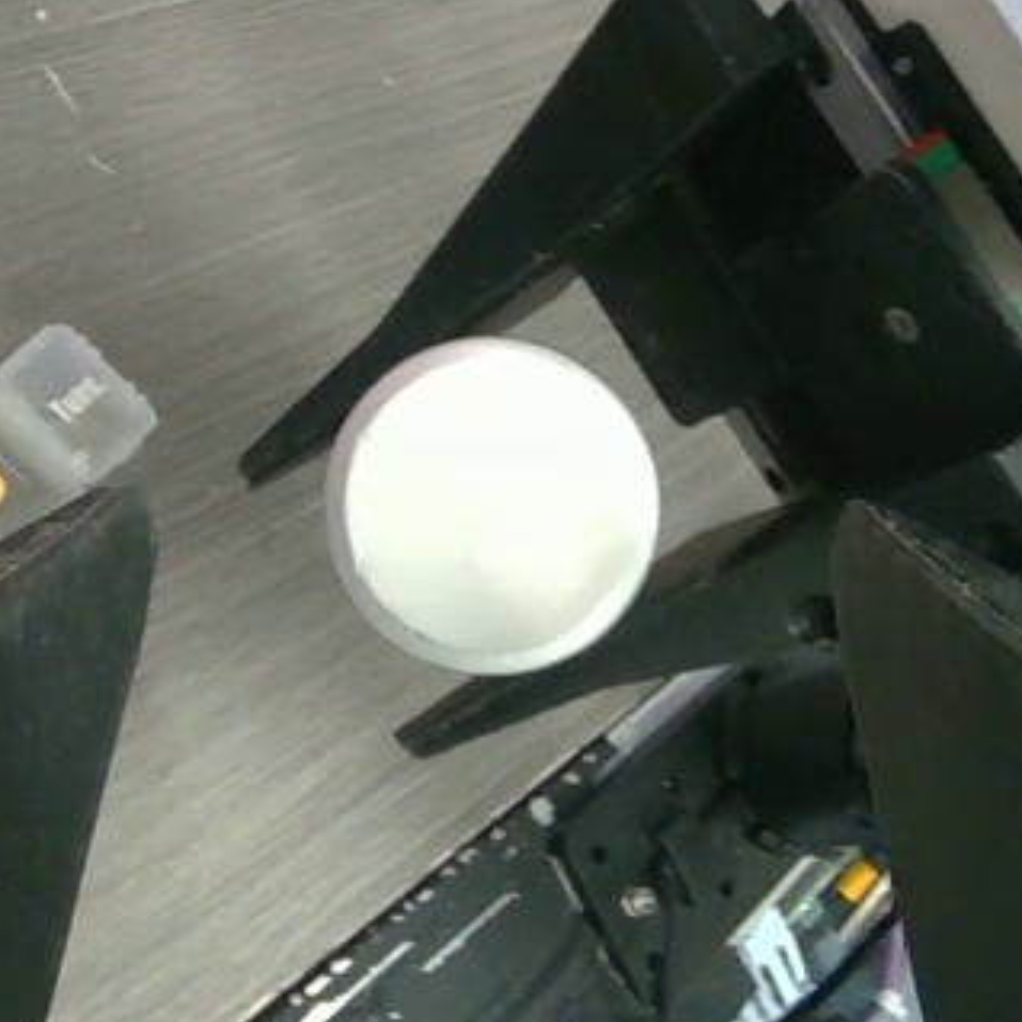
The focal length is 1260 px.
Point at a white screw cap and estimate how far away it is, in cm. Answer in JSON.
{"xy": [494, 504], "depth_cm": 16.5}
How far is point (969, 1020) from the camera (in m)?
0.108
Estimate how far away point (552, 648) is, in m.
0.165
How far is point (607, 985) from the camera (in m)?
0.401
